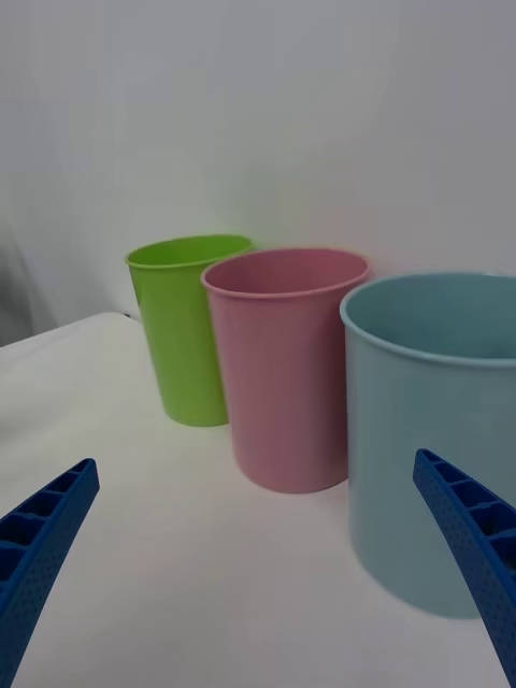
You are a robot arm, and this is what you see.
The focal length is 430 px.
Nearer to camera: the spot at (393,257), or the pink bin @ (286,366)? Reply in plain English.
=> It looks like the pink bin @ (286,366) is nearer.
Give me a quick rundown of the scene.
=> Three open-topped bins, lime green, pink and light blue, stand in a row on a white surface against a pale wall. Two dark blue gripper fingers reach in from the lower left and right edges. The white surface to the left of the bins is clear.
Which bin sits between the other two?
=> the pink one
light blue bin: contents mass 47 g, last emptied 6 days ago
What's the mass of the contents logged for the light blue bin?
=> The light blue bin's contents are logged at 47 g.
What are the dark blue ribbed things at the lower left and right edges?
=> gripper fingers
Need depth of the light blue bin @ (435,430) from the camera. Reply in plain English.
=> Approximately 249mm.
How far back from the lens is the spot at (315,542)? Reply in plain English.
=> I'd say 387mm.
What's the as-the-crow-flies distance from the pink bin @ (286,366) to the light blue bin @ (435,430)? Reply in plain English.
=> Roughly 149mm.
